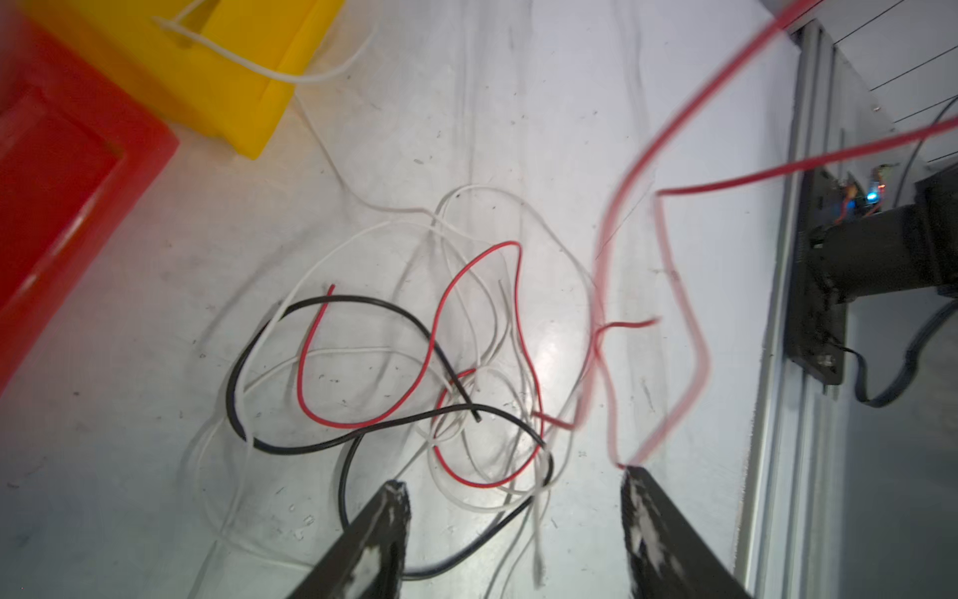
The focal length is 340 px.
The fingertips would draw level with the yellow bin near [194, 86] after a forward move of 4.9 centimetres.
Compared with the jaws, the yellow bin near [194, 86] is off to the left.
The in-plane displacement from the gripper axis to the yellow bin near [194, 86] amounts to 8.5 centimetres left and 9.6 centimetres up.
